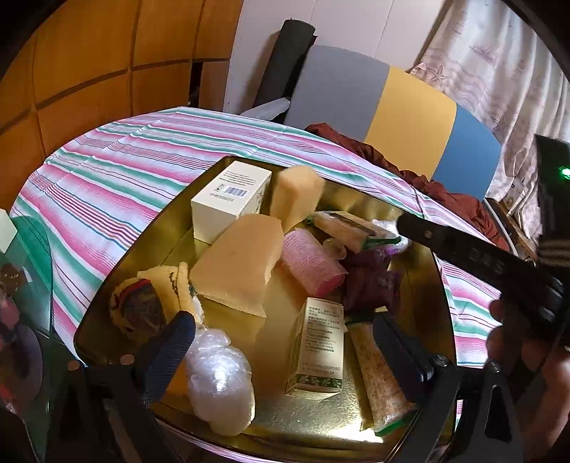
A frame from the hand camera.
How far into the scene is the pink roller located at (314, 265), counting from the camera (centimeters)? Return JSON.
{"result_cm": 19.4}
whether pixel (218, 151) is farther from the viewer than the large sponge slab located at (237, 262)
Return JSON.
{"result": true}
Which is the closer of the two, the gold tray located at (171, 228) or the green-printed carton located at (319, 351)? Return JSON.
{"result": "green-printed carton"}
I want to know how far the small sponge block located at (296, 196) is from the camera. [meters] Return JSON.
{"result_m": 0.221}
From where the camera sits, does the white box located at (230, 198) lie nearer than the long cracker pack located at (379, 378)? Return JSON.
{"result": false}
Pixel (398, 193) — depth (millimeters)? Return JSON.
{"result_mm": 395}
